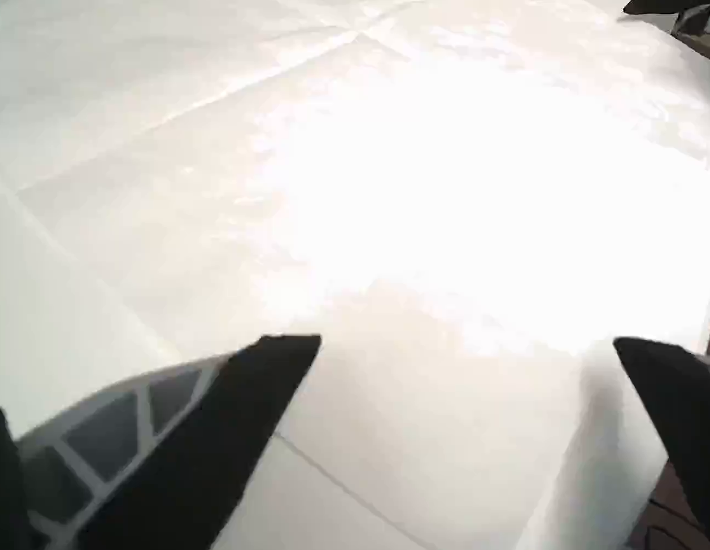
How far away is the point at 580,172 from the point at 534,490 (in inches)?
4.73

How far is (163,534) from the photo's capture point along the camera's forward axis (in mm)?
82

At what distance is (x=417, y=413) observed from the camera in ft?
0.398

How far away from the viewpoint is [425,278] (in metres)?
0.148

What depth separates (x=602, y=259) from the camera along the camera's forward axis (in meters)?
0.153

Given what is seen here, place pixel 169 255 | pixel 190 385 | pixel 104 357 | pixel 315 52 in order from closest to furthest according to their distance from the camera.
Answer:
1. pixel 190 385
2. pixel 104 357
3. pixel 169 255
4. pixel 315 52

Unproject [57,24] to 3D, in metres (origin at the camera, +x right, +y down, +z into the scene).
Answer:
(-0.144, -0.114, 0.244)

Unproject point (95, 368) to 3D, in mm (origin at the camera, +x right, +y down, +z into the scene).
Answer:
(-59, 21, 127)

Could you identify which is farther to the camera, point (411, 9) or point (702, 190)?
point (411, 9)

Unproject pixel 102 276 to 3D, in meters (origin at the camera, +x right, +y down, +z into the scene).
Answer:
(-0.066, 0.001, 0.145)

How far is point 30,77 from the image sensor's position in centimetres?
21.0

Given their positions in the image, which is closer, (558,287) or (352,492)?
(352,492)

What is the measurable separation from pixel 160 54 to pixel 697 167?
233 millimetres

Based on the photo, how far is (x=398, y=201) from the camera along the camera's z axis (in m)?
0.169

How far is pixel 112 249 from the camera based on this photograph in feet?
0.497

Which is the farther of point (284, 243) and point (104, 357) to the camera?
point (284, 243)

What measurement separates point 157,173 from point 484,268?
0.348 ft

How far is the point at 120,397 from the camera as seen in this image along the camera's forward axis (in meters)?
0.089

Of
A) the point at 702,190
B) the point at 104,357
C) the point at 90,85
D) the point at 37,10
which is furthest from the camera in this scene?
the point at 37,10

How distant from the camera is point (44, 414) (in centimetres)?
11.9

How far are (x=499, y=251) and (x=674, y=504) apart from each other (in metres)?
0.837

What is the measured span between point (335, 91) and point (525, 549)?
0.175 meters

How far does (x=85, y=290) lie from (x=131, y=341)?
0.022 metres
